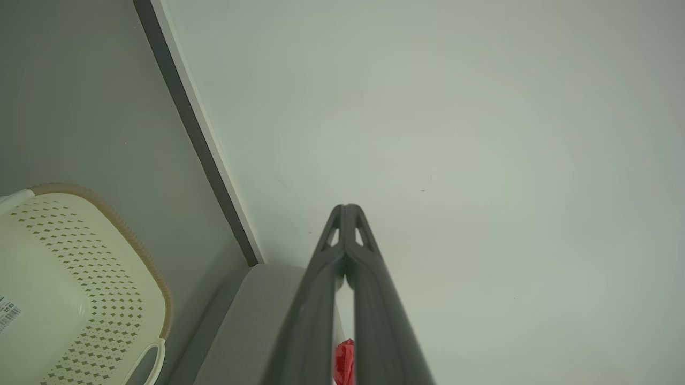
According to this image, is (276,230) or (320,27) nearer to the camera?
(320,27)

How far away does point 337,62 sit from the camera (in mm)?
543

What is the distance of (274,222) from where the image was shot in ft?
2.609

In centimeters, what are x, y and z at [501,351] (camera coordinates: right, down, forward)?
(62.3, 58.6, 100.4)

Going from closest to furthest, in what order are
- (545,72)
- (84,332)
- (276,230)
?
(84,332), (545,72), (276,230)

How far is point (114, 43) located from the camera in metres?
0.478

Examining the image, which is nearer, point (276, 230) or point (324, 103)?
point (324, 103)

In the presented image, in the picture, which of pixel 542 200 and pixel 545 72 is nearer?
pixel 545 72

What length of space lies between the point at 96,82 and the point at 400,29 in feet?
1.917

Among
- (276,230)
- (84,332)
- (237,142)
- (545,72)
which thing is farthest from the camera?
(276,230)

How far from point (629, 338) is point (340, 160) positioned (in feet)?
4.044

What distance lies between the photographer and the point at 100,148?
17.87 inches

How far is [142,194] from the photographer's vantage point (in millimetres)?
539

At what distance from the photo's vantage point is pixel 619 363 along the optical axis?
93.6cm

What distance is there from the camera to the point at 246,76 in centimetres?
57.3

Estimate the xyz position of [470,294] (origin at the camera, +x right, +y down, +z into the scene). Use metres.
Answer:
(0.435, 0.316, 0.892)

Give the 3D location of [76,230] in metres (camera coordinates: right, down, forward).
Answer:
(-0.357, 0.035, 0.321)

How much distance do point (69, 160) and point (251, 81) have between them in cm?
36.7

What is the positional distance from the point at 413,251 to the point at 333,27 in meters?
0.635

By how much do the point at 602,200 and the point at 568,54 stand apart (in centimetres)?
39.3

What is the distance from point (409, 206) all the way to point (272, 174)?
38.9 cm

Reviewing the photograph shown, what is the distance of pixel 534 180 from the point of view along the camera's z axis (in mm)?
640

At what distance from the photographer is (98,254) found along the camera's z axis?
0.360m
